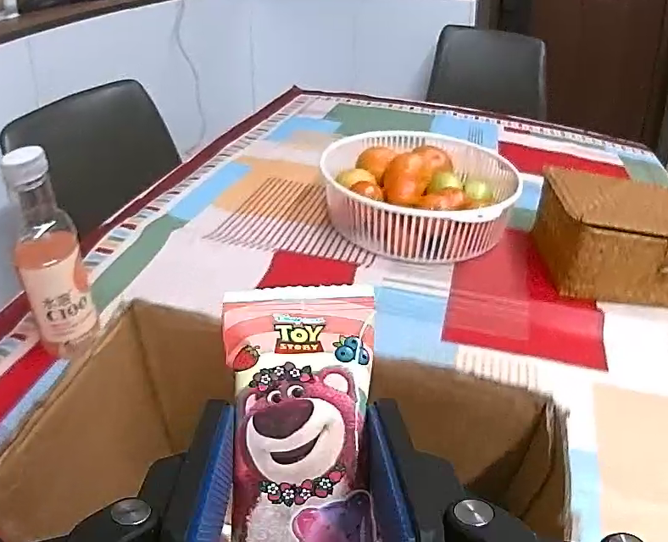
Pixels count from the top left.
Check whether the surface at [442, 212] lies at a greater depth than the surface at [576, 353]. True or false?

True.

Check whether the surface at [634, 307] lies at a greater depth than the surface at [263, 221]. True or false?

False.

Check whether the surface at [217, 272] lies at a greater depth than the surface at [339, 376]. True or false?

True.

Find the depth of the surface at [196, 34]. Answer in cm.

Roughly 157.9 cm from the viewpoint.

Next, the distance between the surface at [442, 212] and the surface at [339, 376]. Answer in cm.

That's roughly 45.0 cm.

